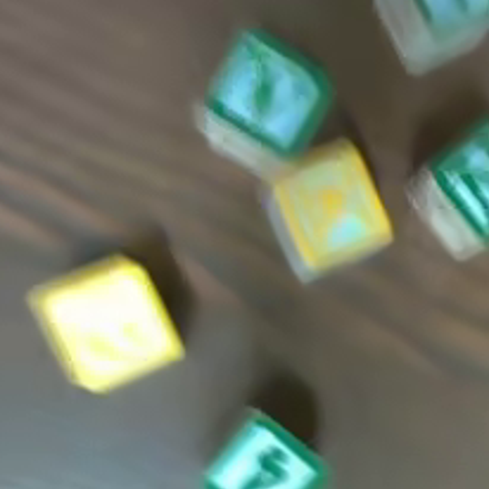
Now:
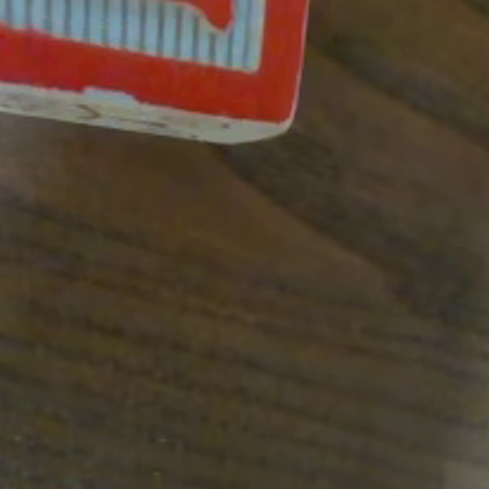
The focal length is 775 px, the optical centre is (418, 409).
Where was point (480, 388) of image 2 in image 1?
out of view
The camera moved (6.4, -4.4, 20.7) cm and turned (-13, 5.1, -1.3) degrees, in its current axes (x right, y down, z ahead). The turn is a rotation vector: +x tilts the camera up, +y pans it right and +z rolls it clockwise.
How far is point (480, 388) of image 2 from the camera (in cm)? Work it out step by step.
Same point in image 1: out of view, so can't triangulate
Depth by eye ~ 10.8 cm
